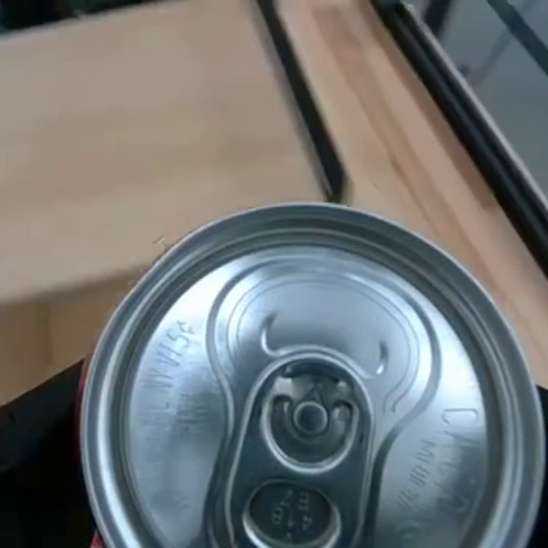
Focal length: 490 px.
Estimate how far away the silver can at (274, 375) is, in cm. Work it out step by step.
Physical span: about 6.3 cm
Edges: (89, 375), (528, 375)
Apparent span = 528 - 89 = 439 px
Depth = focal length * physical span / apparent span = 490 * 6.3 / 439 = 7.0 cm
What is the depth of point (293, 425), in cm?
7.0
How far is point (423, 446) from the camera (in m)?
0.07
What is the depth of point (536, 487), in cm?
6.4
